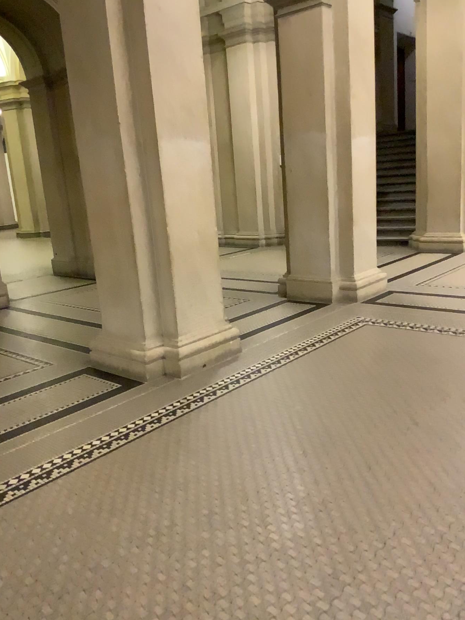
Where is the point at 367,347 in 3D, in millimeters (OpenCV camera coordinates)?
(1098, 302, 4508)

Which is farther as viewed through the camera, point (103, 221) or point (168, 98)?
point (103, 221)

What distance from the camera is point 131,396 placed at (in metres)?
3.86

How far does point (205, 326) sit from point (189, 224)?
82cm

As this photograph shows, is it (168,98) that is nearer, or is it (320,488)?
(320,488)

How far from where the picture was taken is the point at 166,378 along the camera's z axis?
4.18 meters

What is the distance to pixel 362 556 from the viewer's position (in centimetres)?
211

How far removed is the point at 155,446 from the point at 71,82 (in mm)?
2762

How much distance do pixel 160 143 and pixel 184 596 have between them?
296cm

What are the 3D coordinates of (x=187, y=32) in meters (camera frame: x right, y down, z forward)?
(-0.32, -1.95, 3.88)

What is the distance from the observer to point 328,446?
9.69ft

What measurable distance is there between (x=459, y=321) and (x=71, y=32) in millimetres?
3883

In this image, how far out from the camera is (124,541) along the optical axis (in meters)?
2.31

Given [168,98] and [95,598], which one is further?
[168,98]

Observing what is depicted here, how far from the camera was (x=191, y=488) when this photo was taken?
2662 millimetres

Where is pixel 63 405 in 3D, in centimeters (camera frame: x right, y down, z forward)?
(-115, 64, 379)

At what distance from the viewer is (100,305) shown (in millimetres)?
4389

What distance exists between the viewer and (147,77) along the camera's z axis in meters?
3.85

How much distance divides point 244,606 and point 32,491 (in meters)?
1.35

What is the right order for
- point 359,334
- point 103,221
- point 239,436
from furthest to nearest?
point 359,334 → point 103,221 → point 239,436

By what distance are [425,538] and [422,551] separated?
8 cm

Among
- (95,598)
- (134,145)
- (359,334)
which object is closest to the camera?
(95,598)

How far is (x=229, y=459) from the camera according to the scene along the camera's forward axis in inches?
115
